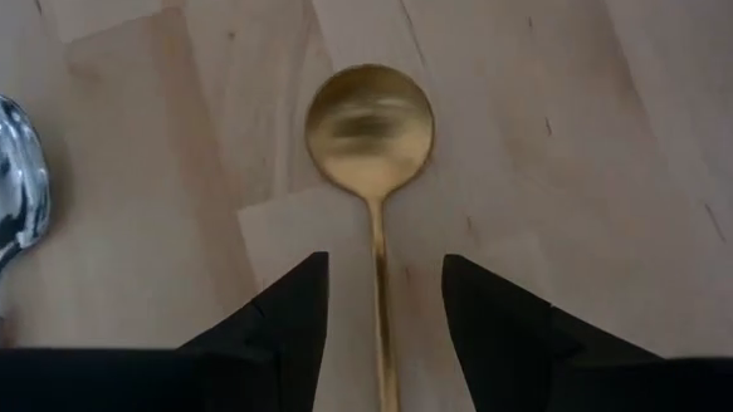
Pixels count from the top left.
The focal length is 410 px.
Between the surface at (435, 21) and the surface at (298, 362), the one that lies farther from the camera is the surface at (435, 21).
As the crow flies, the surface at (38, 109) to the gold spoon at (370, 119) is 12.2 centimetres.
The segment joining the surface at (435, 114) and the surface at (435, 21) has a length of 3.3 centimetres.
The direct distance between the surface at (112, 25) and the surface at (421, 39) works out to 11.3 centimetres.
Taking depth into account, the surface at (501, 127) and the surface at (298, 362) are 10.3 centimetres apart.
